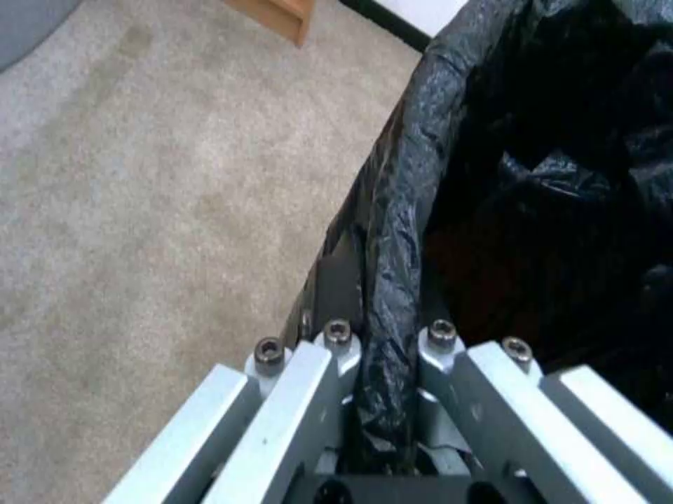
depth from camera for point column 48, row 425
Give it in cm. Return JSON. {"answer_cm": 33.5}
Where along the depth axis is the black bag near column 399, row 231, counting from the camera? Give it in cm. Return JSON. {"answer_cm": 10.0}
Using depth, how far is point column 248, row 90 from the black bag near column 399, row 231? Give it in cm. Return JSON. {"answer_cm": 67.7}
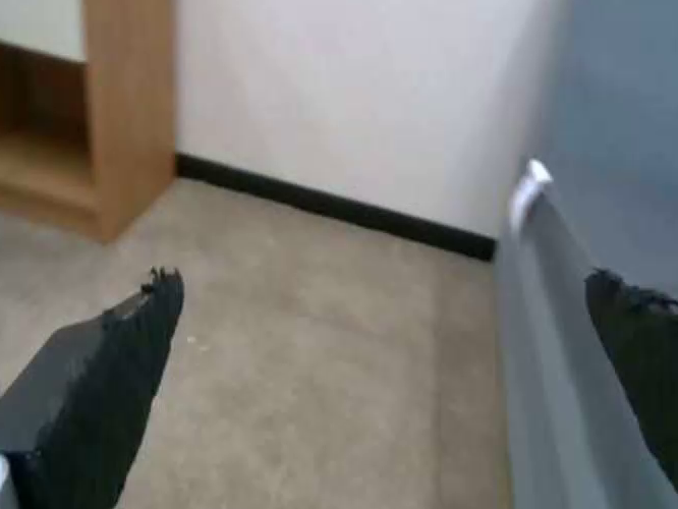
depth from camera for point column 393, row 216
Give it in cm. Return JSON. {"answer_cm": 122.2}
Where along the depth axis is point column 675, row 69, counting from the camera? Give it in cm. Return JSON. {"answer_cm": 87.2}
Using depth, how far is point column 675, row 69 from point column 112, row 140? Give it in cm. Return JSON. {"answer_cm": 104.4}
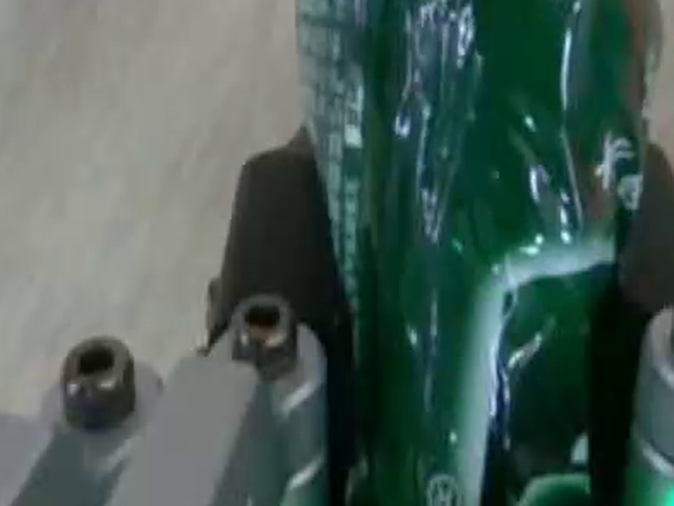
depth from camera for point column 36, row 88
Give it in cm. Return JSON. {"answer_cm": 17.4}
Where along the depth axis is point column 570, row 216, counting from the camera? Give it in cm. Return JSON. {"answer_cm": 9.5}
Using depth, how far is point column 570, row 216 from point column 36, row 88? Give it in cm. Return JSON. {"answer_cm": 12.2}
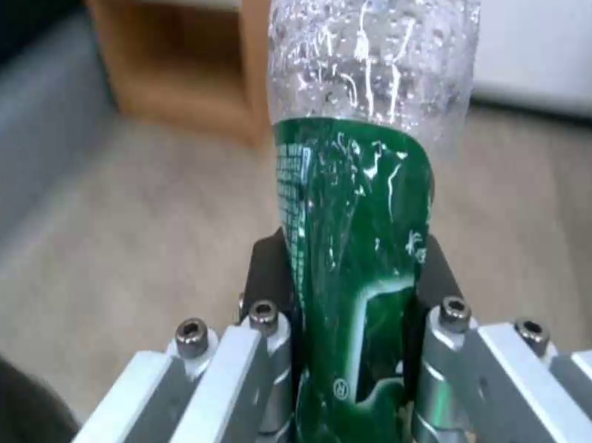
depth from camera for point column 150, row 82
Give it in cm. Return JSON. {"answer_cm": 96.2}
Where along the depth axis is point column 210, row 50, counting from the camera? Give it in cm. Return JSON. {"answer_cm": 106.2}
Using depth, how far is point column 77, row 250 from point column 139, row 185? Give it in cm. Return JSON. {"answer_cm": 16.9}
